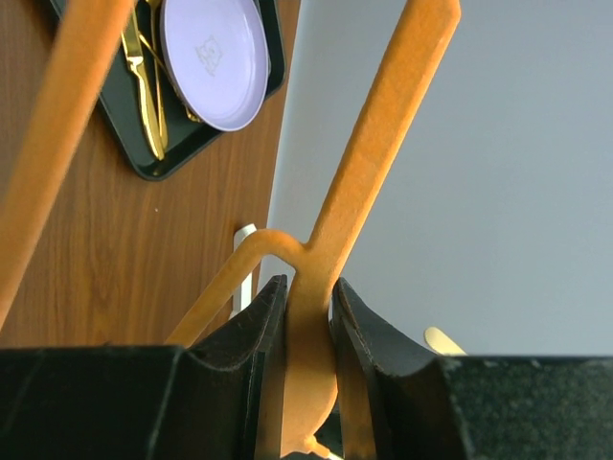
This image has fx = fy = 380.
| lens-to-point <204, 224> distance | 22.2in |
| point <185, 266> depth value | 21.5in |
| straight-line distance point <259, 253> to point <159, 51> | 16.0in |
